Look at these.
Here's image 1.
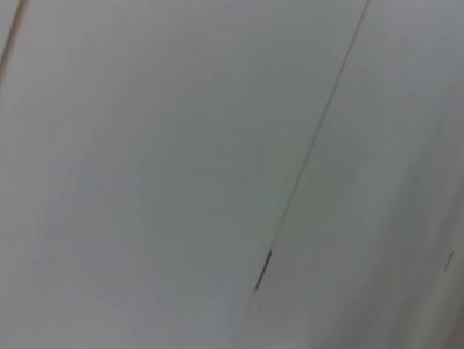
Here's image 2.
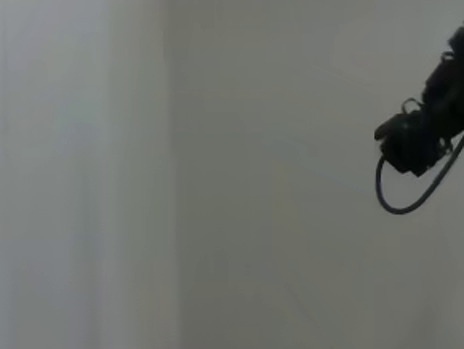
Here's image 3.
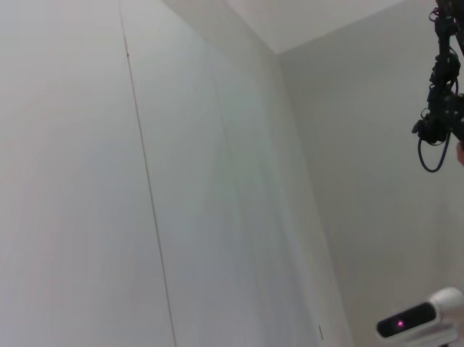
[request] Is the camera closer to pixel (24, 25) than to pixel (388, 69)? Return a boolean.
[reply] true
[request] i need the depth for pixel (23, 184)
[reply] about 538 millimetres
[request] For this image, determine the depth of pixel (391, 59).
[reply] about 1805 millimetres
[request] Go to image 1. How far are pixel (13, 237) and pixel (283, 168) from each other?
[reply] about 307 millimetres
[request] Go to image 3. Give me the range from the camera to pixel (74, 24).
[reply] about 730 millimetres
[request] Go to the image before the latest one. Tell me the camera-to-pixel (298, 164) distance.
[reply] about 1806 millimetres
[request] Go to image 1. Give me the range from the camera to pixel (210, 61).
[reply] about 511 millimetres
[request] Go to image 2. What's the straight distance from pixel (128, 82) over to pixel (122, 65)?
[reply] about 34 millimetres
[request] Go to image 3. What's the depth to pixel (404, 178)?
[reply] about 1707 millimetres
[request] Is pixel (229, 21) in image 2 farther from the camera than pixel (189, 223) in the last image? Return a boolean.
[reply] true
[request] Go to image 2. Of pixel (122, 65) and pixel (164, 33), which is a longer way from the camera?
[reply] pixel (164, 33)
